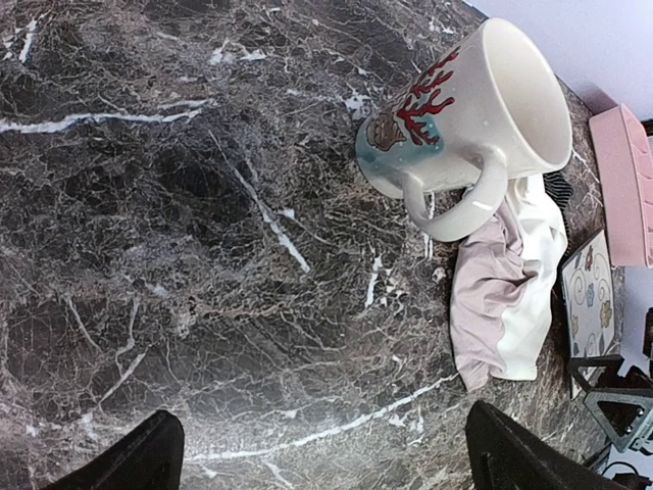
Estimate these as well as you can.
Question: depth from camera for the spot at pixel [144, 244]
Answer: Approximately 19.5 centimeters.

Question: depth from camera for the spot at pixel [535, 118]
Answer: Approximately 18.8 centimeters.

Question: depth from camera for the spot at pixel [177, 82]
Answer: Approximately 20.9 centimeters.

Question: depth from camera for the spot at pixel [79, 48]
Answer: Approximately 17.9 centimeters.

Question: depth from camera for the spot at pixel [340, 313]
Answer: Approximately 24.8 centimeters.

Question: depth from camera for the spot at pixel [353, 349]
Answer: Approximately 25.0 centimeters.

